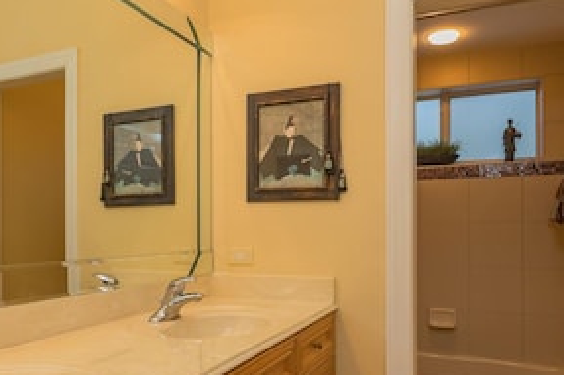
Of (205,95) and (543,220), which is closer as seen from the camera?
(205,95)

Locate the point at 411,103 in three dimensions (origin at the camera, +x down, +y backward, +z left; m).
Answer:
(-0.29, -1.78, -0.45)

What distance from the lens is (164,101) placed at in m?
1.84

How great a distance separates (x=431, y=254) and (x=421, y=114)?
109 cm

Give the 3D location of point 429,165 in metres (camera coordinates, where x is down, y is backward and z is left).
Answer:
(-0.13, -3.55, -1.03)

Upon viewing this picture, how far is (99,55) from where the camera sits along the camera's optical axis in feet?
4.97

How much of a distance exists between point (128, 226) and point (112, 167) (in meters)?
0.21

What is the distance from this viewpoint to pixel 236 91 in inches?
80.2

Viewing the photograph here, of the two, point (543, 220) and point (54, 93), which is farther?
point (543, 220)

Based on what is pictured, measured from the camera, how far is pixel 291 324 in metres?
1.38

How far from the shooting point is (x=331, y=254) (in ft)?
6.03

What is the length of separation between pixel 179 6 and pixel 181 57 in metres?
0.19

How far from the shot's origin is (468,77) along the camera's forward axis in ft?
11.9

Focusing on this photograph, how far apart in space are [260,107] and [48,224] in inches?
39.3

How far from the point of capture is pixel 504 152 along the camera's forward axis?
137 inches

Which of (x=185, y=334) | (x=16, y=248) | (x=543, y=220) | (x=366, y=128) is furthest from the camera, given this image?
(x=543, y=220)

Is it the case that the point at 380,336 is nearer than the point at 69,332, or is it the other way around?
the point at 69,332

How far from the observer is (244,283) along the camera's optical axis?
194cm

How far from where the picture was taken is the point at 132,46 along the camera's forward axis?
66.6 inches

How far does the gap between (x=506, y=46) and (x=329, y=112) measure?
225cm

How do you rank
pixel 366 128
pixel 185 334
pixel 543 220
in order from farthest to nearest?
pixel 543 220 → pixel 366 128 → pixel 185 334

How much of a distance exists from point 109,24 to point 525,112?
301cm

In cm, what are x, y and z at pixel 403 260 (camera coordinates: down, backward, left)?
(27, -174, -42)
